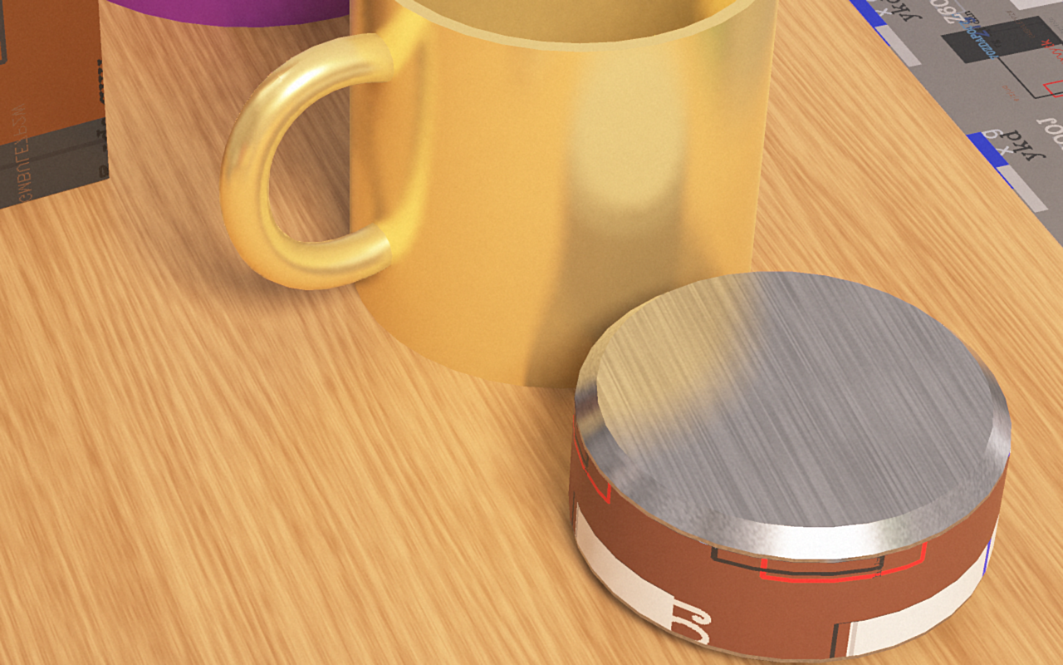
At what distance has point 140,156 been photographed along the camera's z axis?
70.3 cm

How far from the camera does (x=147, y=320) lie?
0.656m

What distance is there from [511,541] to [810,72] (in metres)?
0.184

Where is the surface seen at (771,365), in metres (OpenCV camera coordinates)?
(0.047, 0.006, 0.597)

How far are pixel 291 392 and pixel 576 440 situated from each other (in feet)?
0.255

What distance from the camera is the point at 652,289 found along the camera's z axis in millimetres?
633

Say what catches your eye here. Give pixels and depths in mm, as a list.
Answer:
- can [787,466]: 574 mm

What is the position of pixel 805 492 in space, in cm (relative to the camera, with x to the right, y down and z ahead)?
(5.1, 3.0, 56.8)

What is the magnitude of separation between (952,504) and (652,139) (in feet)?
0.318

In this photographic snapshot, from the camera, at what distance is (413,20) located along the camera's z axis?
0.600 meters

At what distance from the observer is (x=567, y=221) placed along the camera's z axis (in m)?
0.616

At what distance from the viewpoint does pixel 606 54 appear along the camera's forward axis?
0.591 m

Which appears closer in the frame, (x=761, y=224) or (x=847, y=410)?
(x=847, y=410)

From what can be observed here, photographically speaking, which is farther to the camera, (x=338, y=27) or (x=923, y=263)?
(x=338, y=27)

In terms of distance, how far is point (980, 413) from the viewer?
0.588 metres

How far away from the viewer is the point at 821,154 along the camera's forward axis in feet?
2.340

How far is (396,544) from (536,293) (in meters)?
0.062

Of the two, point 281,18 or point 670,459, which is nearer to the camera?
point 670,459
